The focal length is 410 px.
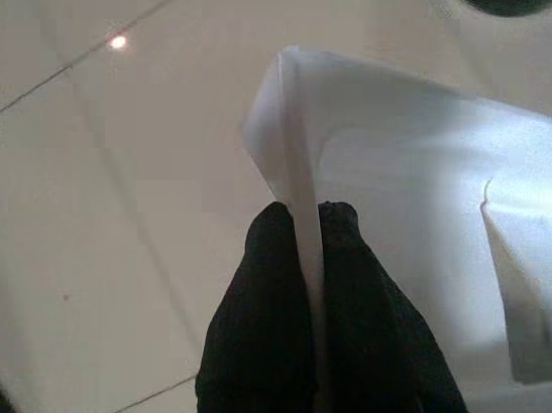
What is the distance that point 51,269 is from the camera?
0.775 m

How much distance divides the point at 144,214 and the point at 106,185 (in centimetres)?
9.4

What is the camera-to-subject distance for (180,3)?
28.16 inches

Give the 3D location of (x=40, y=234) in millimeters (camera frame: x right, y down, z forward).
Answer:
(-451, 53, 778)

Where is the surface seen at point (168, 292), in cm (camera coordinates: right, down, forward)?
(-18.6, 14.8, 70.7)

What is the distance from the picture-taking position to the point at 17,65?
2.530 feet

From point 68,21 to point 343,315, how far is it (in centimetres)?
88.3

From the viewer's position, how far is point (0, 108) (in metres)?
0.780

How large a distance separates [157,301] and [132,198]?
185 mm

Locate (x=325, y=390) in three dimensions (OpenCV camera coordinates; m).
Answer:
(0.007, 0.028, 0.064)

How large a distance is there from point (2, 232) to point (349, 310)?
91.5 centimetres

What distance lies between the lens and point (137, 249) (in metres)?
0.721

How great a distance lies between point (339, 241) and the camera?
74 mm

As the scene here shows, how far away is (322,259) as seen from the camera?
71 mm

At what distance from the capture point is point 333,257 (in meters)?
0.071

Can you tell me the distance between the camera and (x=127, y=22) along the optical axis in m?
0.736
